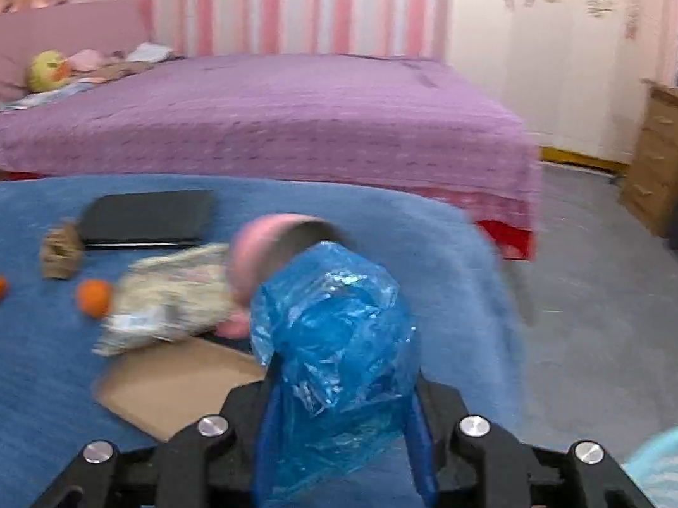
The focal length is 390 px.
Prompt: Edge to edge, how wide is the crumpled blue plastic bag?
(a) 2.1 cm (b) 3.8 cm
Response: (b)

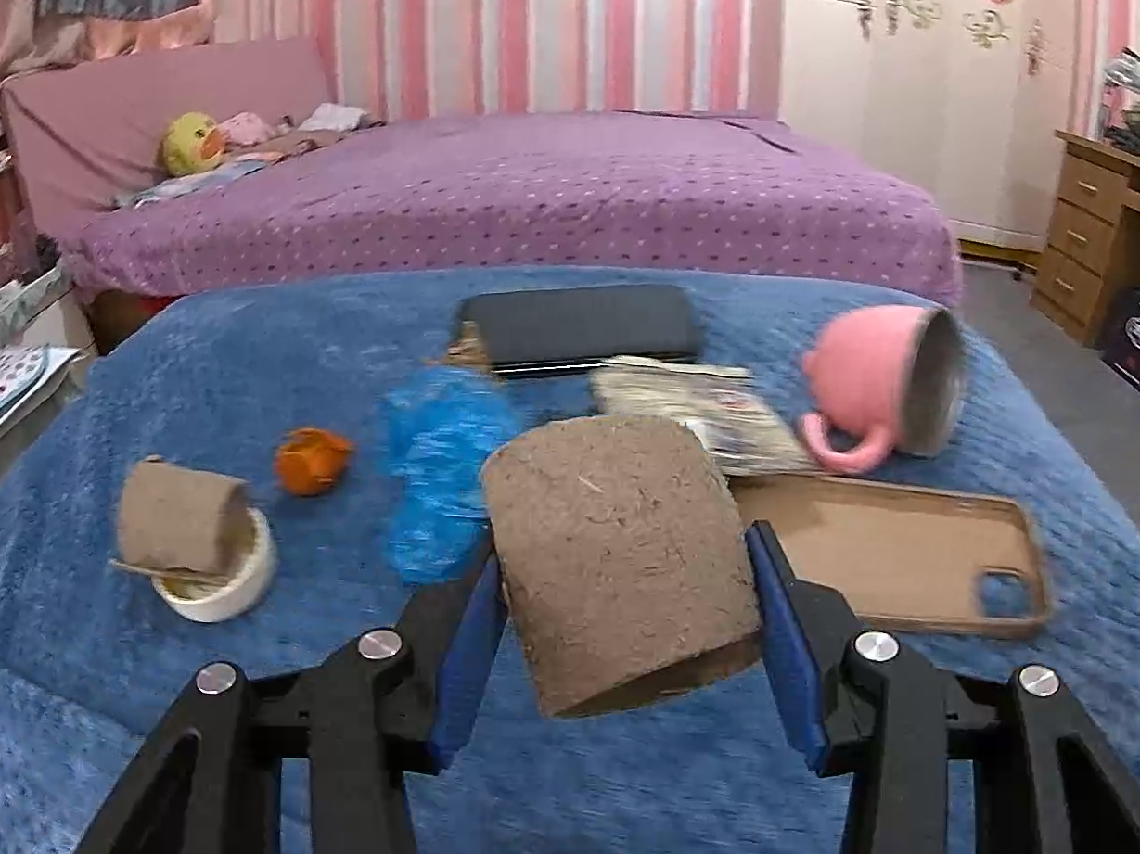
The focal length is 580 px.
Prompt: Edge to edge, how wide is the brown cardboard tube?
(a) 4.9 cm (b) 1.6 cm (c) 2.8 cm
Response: (a)

